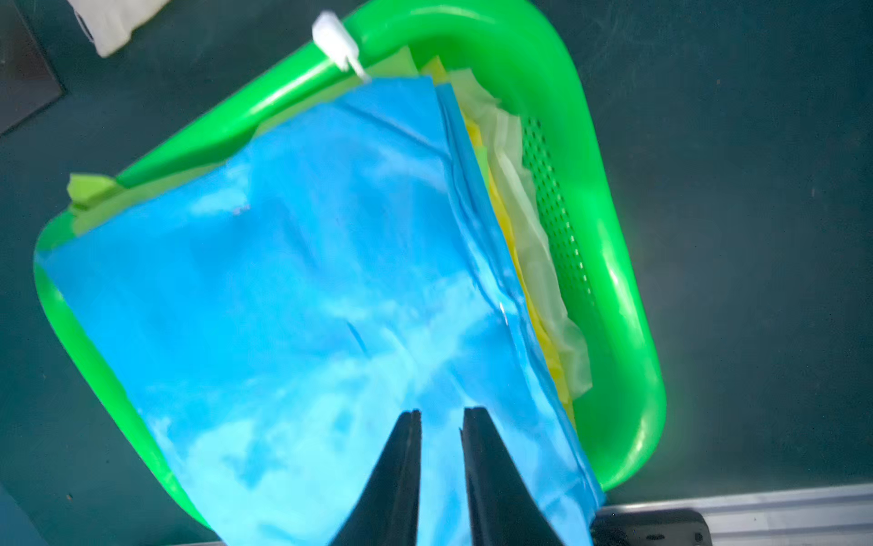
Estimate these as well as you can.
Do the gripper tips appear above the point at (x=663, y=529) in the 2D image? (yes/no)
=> Yes.
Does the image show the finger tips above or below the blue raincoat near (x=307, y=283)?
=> Below.
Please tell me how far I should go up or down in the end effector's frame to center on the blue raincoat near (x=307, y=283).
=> Up by 0.7 inches.
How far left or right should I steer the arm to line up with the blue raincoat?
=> Left by 2.6 inches.
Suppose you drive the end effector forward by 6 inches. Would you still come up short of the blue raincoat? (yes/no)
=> No.
